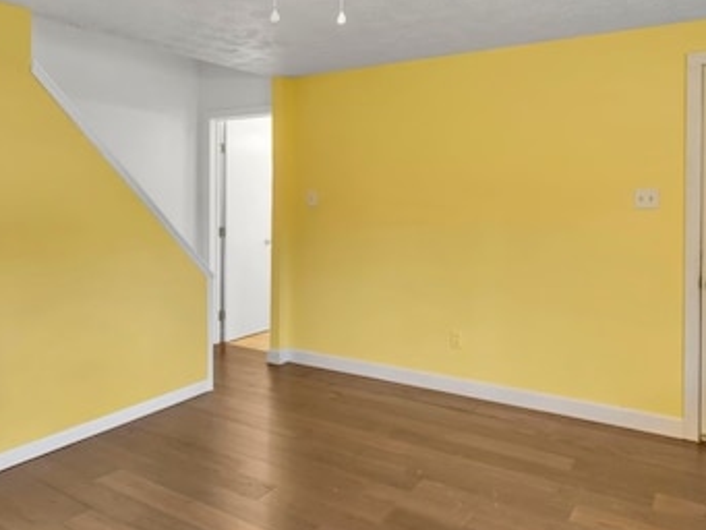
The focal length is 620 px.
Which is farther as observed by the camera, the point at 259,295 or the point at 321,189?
the point at 259,295

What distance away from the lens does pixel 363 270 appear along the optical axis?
4.89m

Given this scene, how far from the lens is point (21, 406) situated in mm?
2998

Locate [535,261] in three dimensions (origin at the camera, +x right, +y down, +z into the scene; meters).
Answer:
(1.13, -0.04, 4.32)

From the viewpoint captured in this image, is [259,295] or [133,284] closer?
[133,284]

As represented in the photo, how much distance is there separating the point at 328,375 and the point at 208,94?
2.59 meters

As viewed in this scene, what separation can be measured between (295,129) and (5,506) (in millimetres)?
3457

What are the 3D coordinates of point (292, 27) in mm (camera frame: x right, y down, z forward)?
(-355, -1388, 3483)

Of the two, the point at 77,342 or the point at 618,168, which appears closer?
the point at 77,342

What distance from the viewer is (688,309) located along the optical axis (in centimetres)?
398

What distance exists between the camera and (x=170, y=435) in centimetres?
353

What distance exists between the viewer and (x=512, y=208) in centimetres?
435

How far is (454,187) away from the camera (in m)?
4.50

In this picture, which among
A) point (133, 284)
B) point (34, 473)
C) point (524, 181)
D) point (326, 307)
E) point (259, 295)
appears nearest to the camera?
point (34, 473)

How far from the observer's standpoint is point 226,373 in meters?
4.81

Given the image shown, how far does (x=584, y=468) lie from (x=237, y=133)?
3738 mm

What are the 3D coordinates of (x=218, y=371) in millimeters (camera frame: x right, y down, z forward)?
(-1084, 837, 4859)

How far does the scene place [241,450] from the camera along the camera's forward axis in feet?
11.3

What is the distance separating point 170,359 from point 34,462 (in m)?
1.12

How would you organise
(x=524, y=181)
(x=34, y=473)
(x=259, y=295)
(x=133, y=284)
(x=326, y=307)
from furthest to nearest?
(x=259, y=295) → (x=326, y=307) → (x=524, y=181) → (x=133, y=284) → (x=34, y=473)

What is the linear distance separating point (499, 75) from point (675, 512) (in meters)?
2.60

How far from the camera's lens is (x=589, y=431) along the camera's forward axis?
161 inches

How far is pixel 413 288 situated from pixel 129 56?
9.19 feet
